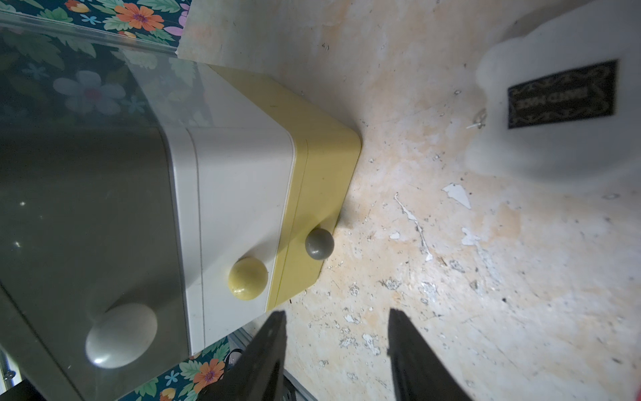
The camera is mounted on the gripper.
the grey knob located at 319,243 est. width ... 2.8 cm
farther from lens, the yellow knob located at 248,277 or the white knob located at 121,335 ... The yellow knob
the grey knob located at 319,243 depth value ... 21.1 cm
